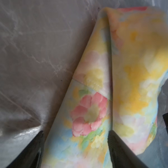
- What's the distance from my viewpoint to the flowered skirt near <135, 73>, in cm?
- Maybe 8.5 cm.
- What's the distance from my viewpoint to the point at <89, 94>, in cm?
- Maybe 9.5 cm.
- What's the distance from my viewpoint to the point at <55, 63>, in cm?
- Maybe 9.7 cm.
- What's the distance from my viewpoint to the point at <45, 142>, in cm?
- Maybe 10.0 cm.
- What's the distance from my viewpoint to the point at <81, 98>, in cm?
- Maybe 9.4 cm.
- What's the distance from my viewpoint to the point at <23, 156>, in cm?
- Maybe 6.0 cm.
